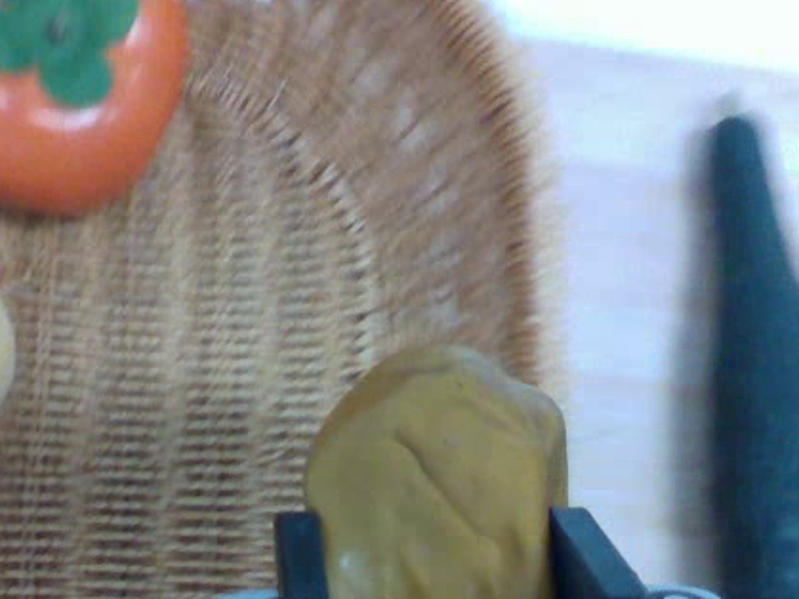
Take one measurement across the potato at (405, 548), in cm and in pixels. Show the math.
Actual size ≈ 3.6 cm
Edge pixels: (325, 548), (548, 548)
Apparent size = 548 − 325 = 223 px
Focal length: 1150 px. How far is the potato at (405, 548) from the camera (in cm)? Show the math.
Distance from the camera = focal length × actual size ÷ apparent size = 1150 × 3.6 ÷ 223 = 18.6 cm
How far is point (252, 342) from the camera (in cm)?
37.8
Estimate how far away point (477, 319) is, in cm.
33.5
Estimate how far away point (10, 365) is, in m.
0.34
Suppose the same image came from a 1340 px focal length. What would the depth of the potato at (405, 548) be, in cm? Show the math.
Distance from the camera = focal length × actual size ÷ apparent size = 1340 × 3.6 ÷ 223 = 21.6 cm
